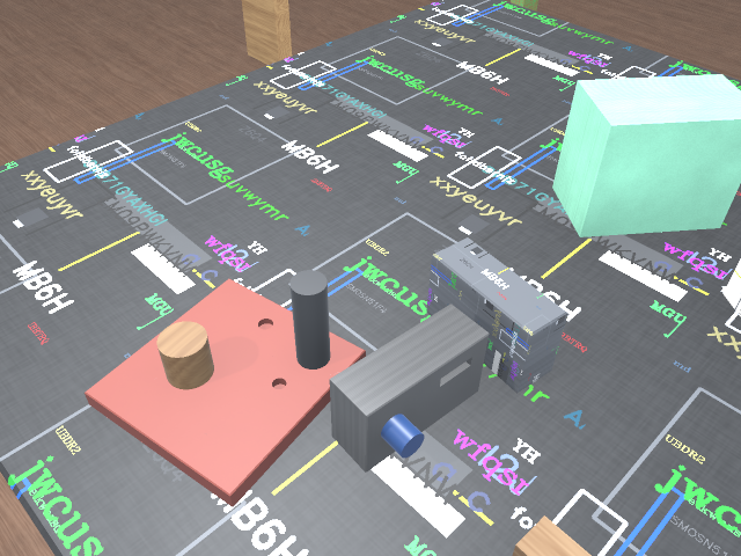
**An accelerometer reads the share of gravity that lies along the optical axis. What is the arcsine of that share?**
Around 42 degrees.

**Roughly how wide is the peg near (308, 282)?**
Around 1.5 cm.

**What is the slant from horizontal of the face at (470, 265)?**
Around 0 degrees.

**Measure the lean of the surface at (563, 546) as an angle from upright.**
Around 90 degrees.

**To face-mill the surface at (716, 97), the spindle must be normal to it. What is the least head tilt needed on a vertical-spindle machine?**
Around 0 degrees.

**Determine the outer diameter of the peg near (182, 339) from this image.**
Around 2.0 cm.

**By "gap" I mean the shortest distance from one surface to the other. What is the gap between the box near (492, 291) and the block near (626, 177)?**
Around 8.4 cm.

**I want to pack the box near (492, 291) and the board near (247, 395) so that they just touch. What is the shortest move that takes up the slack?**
Around 4.2 cm.

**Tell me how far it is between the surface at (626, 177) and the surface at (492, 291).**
Around 11.7 cm.

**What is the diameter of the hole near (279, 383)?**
Around 0.6 cm.

